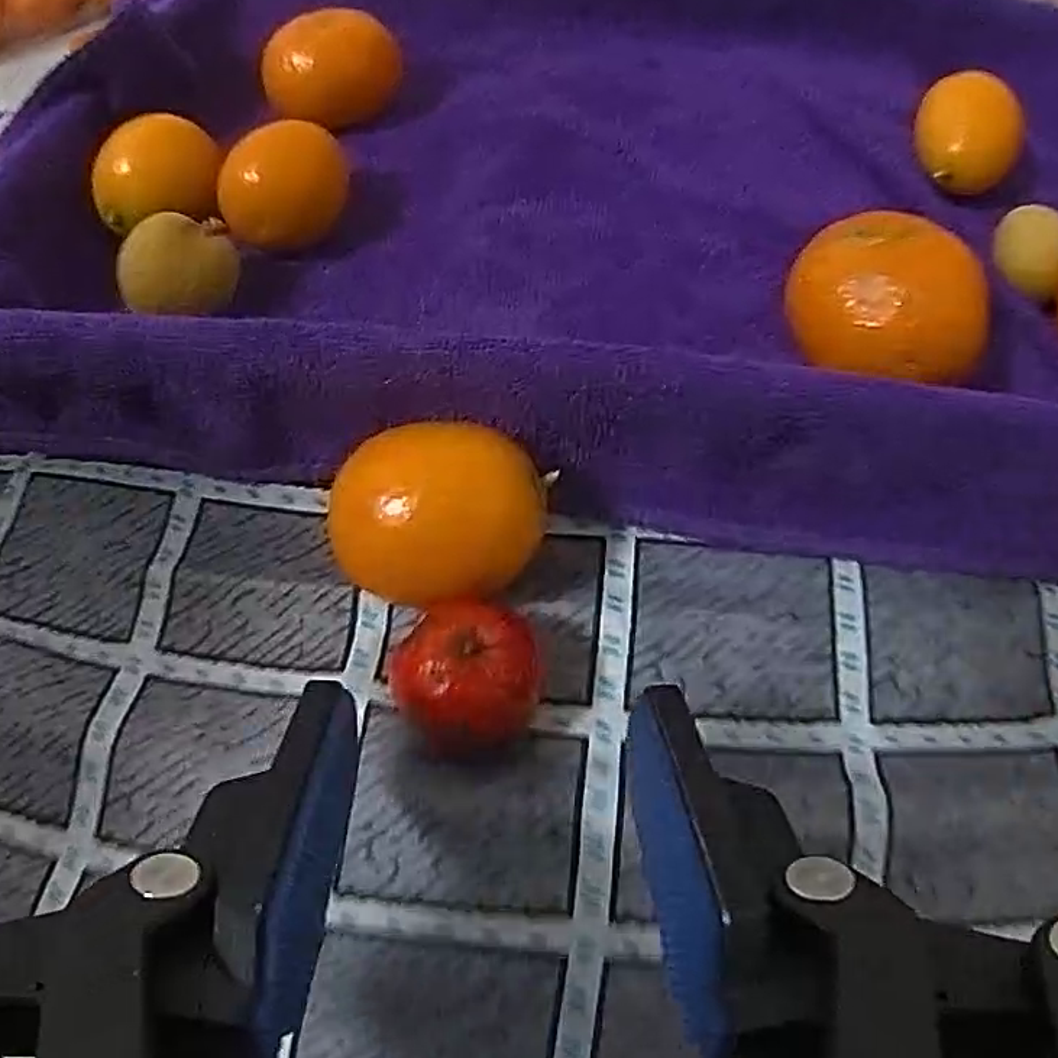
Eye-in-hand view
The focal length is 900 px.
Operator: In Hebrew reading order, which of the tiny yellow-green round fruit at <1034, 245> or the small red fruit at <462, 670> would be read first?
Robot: The tiny yellow-green round fruit
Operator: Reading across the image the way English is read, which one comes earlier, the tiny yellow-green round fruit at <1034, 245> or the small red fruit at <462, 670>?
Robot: The small red fruit
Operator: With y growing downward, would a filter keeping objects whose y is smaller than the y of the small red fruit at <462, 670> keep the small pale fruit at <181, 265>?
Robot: Yes
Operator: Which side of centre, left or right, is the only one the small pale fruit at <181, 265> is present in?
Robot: Left
